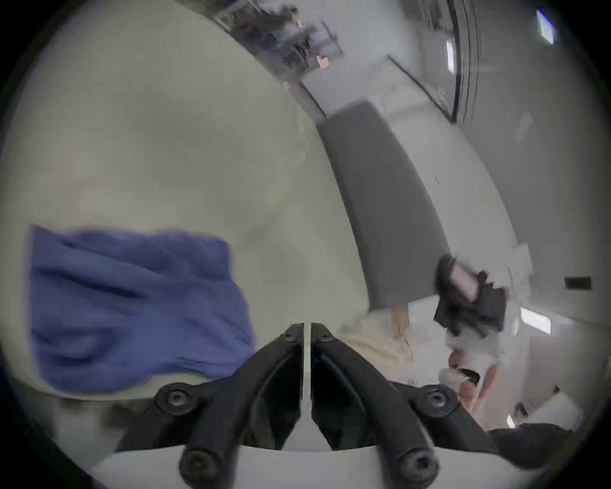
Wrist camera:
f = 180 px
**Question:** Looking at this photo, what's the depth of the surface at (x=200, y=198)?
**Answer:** 10.0 in

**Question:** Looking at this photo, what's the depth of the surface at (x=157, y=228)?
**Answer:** 7.1 in

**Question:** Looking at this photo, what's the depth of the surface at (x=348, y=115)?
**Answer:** 45.7 in

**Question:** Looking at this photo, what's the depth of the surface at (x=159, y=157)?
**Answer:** 7.6 in

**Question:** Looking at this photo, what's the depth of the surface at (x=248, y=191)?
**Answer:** 14.3 in

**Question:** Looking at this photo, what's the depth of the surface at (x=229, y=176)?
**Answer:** 12.8 in

